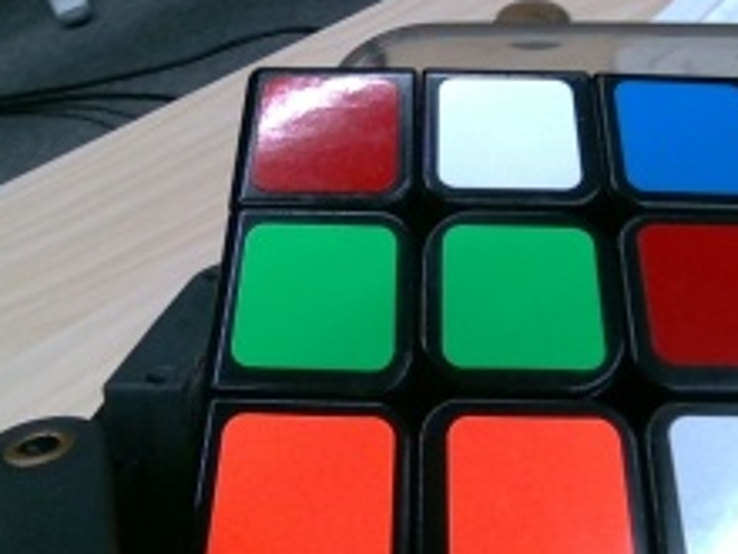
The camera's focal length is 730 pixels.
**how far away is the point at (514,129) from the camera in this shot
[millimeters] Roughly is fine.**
~85 millimeters

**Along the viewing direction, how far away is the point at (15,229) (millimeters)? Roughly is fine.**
~410 millimeters

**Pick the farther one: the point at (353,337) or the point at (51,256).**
The point at (51,256)

